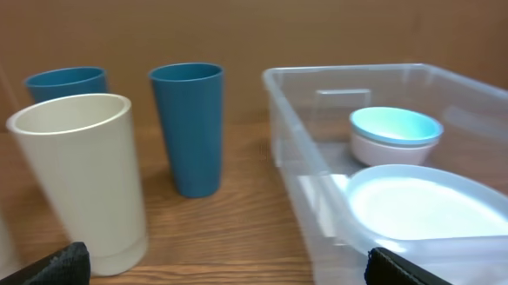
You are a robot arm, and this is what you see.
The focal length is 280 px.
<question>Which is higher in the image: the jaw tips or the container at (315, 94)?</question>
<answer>The container at (315, 94)</answer>
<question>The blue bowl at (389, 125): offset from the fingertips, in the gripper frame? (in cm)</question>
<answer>right by 25, then down by 8, then forward by 35</answer>
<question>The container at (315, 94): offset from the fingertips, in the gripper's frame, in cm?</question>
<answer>right by 14, then down by 4, then forward by 40</answer>
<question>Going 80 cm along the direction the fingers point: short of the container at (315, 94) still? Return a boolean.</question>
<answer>False</answer>
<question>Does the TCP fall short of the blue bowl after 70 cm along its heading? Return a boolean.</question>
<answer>False</answer>
